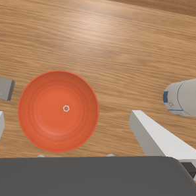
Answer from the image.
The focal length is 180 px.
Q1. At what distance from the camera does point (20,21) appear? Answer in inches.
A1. Approximately 15 in.

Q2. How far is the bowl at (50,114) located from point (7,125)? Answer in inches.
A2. About 4 in.

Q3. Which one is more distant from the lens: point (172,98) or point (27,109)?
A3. Farther: point (172,98)

